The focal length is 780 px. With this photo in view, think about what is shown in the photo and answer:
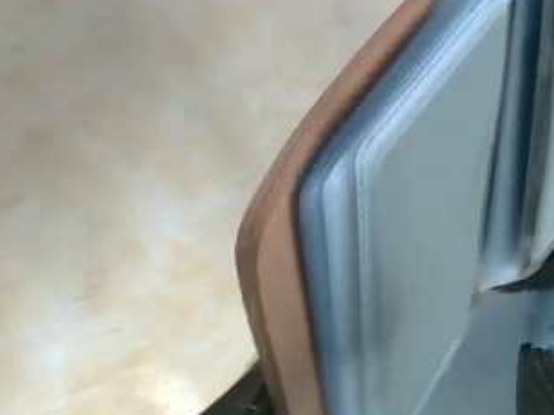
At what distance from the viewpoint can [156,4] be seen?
13.88 inches

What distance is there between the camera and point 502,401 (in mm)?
716

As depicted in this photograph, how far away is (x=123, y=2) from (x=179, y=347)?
14.4 centimetres

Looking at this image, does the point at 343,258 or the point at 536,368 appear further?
the point at 536,368

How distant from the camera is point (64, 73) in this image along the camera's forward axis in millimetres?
305

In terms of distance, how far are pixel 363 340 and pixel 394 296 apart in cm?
1.2

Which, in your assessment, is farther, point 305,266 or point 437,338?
point 437,338

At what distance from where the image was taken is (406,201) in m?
0.127

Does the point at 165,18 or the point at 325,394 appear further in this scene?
the point at 165,18

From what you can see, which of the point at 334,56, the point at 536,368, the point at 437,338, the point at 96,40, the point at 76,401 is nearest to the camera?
the point at 536,368

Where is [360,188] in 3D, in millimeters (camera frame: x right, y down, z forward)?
(12, -3, 108)

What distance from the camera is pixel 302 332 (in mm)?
114

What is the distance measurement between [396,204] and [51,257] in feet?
0.640

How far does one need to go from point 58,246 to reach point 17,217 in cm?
2.0

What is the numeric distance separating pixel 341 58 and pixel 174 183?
0.627 ft

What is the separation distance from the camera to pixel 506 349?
73.7 centimetres

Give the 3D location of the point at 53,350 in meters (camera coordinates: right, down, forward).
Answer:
(-0.077, 0.051, 0.287)

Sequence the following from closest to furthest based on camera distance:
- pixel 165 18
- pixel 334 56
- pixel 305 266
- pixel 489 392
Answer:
pixel 305 266 → pixel 165 18 → pixel 334 56 → pixel 489 392

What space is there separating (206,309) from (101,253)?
0.067 metres

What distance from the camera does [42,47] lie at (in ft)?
0.977

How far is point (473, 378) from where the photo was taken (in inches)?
25.65

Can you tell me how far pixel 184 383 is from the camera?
343mm

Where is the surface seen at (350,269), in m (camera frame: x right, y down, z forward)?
(0.011, 0.009, 0.115)
